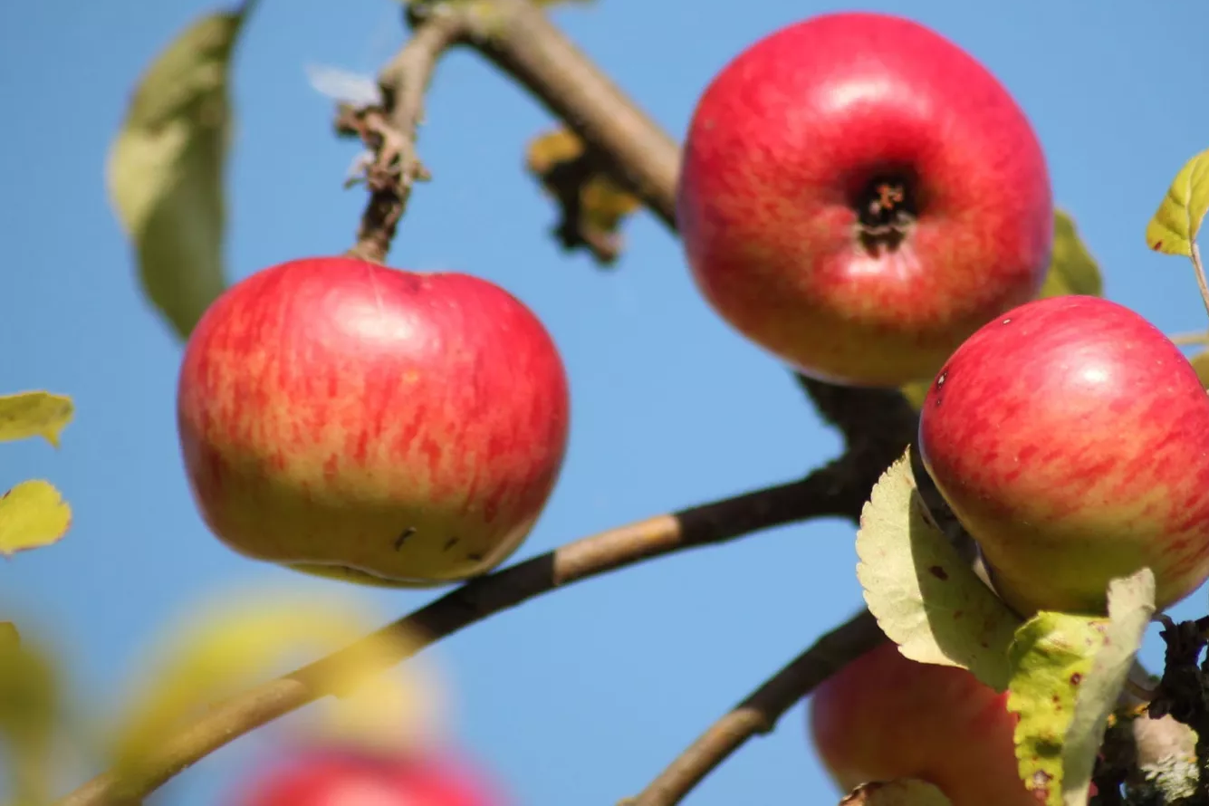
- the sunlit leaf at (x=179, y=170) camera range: 44.6 centimeters.
